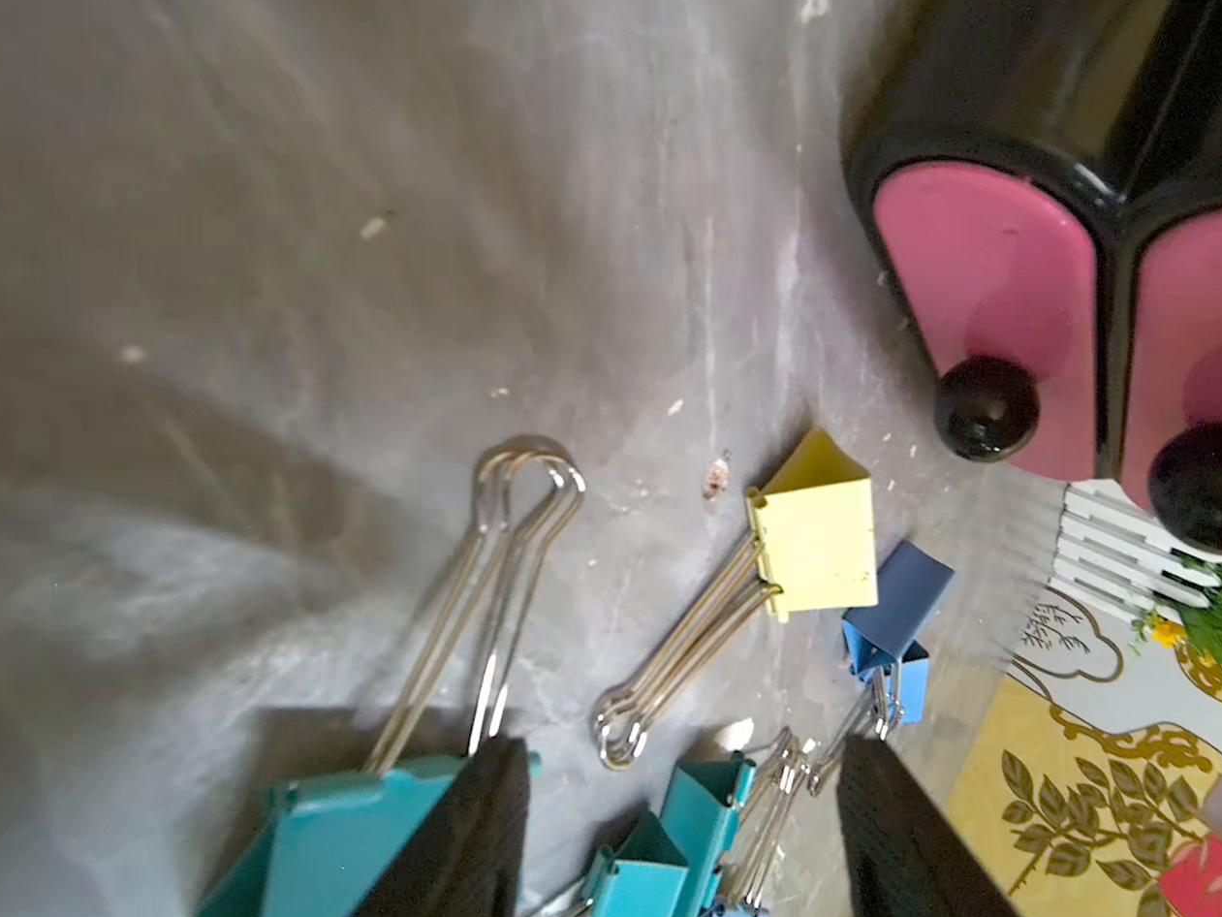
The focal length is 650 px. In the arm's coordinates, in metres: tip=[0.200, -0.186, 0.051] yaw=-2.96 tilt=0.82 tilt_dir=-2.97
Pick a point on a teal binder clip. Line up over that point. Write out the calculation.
Teal binder clip: pixel (634, 881)
Spot straight below the gripper: (493, 606)
Gap right in the image ≈ 0.021 m
Gap up in the image ≈ -0.098 m
Image right, in the arm's axes = (cos(yaw), sin(yaw)) = (cos(-2.96), sin(-2.96)) = (-0.984, -0.181)
Image up, in the arm's axes = (-sin(yaw), cos(yaw)) = (0.181, -0.984)
Move = gap right × image right + gap up × image up = 0.021 × (-0.984, -0.181) + (-0.098) × (0.181, -0.984) = (-0.038, 0.093) m
Target = tip + move = (0.200, -0.186) + (-0.038, 0.093) = (0.162, -0.093) m
Length of the move = √((-0.038)² + 0.093²) = 0.100 m
Lined up to begin with (within 0.02 m)? 0.100 ≥ 0.02, so no
